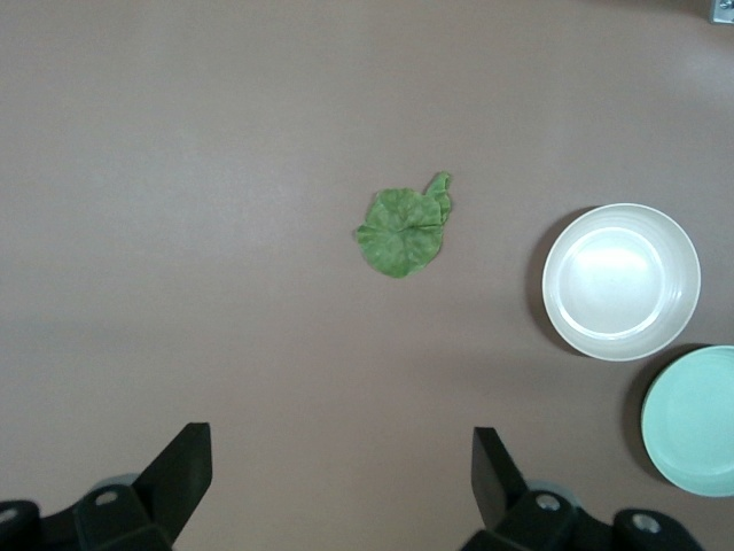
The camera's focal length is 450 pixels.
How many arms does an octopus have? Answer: An octopus has eight arms.
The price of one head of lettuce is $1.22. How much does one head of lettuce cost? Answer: $1.22
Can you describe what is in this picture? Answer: A leafy vegetable piece lies near the middle of a plain, smooth surface. Two round dishes sit on the right, the lower one cut off by the edge of the photo. Two gripper fingers reach in from the bottom.
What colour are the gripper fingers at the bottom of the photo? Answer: Black
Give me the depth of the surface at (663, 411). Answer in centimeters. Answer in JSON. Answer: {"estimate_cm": 57.9}
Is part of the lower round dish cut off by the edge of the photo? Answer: Yes, on the right.
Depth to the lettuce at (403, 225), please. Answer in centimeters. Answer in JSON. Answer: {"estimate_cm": 56.8}
